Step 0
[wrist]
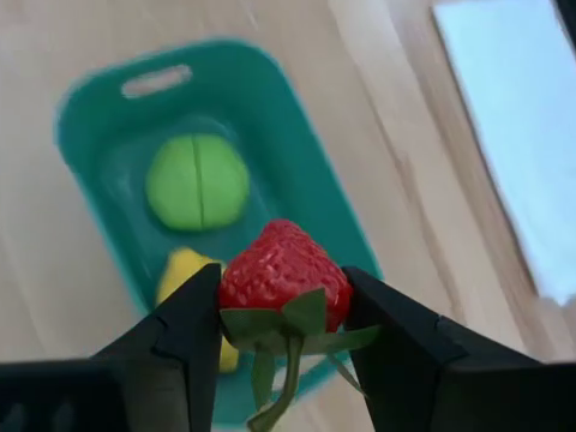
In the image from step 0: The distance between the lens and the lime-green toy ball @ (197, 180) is 17.6 cm.
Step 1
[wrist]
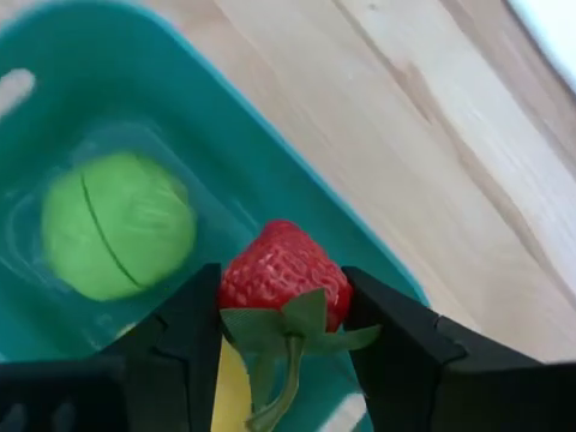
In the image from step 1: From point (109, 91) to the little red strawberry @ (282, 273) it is 9.8 cm.
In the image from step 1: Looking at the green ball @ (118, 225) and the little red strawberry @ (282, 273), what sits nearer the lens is the little red strawberry.
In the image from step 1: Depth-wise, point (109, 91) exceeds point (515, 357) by 6.9 cm.
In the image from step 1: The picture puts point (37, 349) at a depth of 12.5 cm.
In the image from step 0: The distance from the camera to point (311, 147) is 18.6 cm.
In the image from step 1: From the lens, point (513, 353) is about 6.5 cm away.
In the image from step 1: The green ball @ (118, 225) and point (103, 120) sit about 5.4 cm from each other.
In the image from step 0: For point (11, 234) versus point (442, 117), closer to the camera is point (11, 234).
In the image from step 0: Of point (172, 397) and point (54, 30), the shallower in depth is point (172, 397).
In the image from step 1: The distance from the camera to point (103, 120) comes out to 14.5 cm.
